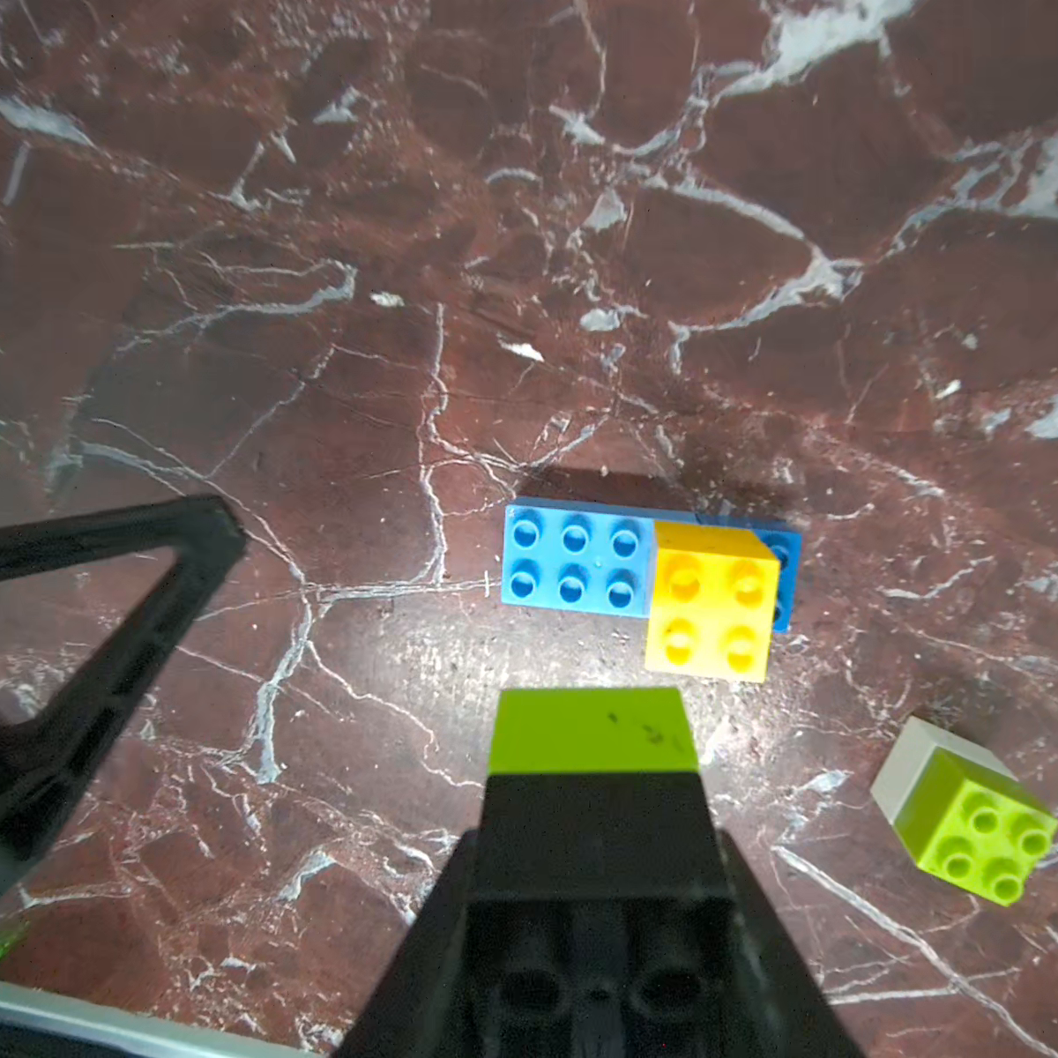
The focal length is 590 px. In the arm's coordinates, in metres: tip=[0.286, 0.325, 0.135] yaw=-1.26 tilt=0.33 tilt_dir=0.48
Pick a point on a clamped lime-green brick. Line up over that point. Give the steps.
Clamped lime-green brick: pixel (593, 733)
Spot straight below the gripper: (597, 859)
Offset right in the picture ≈ 0.000 m
Offset up in the picture ≈ 0.019 m
Picture right, in the arm's axes = (cos(yaw), sin(yaw)) = (cos(-1.26), sin(-1.26)) = (0.306, -0.952)
Picture up, in the arm's axes = (-sin(yaw), cos(yaw)) = (0.952, 0.306)
Move = offset right · picture right + offset up · picture up = 0.000 · (0.306, -0.952) + 0.019 · (0.952, 0.306) = (0.018, 0.006) m
New position = tip + move = (0.286, 0.325) + (0.018, 0.006) = (0.304, 0.331) m
Length of the move = √(0.018² + 0.006²) = 0.019 m
Lined up to begin with (within 0.02 m)? 0.019 < 0.02, so yes
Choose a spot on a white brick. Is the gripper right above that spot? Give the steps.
White brick: pixel (900, 773)
Spot straight below the gripper: (597, 859)
Offset right in the picture ≈ 0.102 m
Offset up in the picture ≈ -0.048 m, ignoring height (the point only appears above the landing spot because of the viewpoint)
Picture right, in the arm's axes = (cos(yaw), sin(yaw)) = (cos(-1.26), sin(-1.26)) = (0.306, -0.952)
Picture up, in the arm's axes = (-sin(yaw), cos(yaw)) = (0.952, 0.306)
Move = offset right · picture right + offset up · picture up = 0.102 · (0.306, -0.952) + (-0.048) · (0.952, 0.306) = (-0.014, -0.112) m
New position = tip + move = (0.286, 0.325) + (-0.014, -0.112) = (0.272, 0.213) m
Length of the move = √((-0.014)² + (-0.112)²) = 0.113 m
Lined up (within 0.02 m)? 0.113 ≥ 0.02, so no
